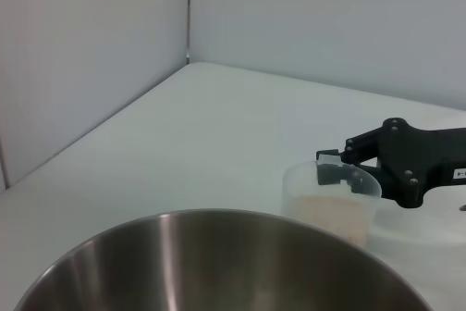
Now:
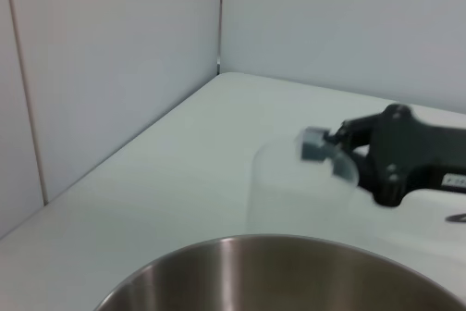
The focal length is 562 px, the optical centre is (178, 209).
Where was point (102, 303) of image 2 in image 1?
[42, 276]
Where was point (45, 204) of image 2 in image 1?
[7, 187]
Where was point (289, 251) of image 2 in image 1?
[228, 228]
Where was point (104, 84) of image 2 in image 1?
[65, 71]
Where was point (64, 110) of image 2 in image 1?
[24, 96]
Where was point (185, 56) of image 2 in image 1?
[151, 45]
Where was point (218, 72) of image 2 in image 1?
[188, 62]
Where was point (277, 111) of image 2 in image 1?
[241, 99]
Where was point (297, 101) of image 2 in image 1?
[260, 89]
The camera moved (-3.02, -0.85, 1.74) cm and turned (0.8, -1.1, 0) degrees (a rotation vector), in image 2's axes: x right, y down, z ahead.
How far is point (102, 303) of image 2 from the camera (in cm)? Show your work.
Match in image 1: (42, 276)
Lens distortion: small
Without the rotation = (42, 276) rotated by (-0.8, 1.1, 0) degrees = (53, 284)
Disparity in x = 53 - 102 = -49 px
Pixels from centre = 53 - 178 = -125 px
Depth = (focal length × move right - pixels from centre × move ahead) / disparity = (562 × (-3.02) - (-125) × 1.74) / (-49) = (-1697.24 - (-217.5)) / (-49) = -1479.74 / (-49) = 30.2 cm
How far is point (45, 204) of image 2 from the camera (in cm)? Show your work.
Match in image 1: (7, 187)
Lens distortion: small
Without the rotation = (7, 187) rotated by (-0.8, 1.1, 0) degrees = (19, 195)
Disparity in x = 19 - 45 = -26 px
Pixels from centre = 19 - 178 = -159 px
Depth = (focal length × move right - pixels from centre × move ahead) / disparity = (562 × (-3.02) - (-159) × 1.74) / (-26) = (-1697.24 - (-276.66)) / (-26) = -1420.58 / (-26) = 54.6 cm
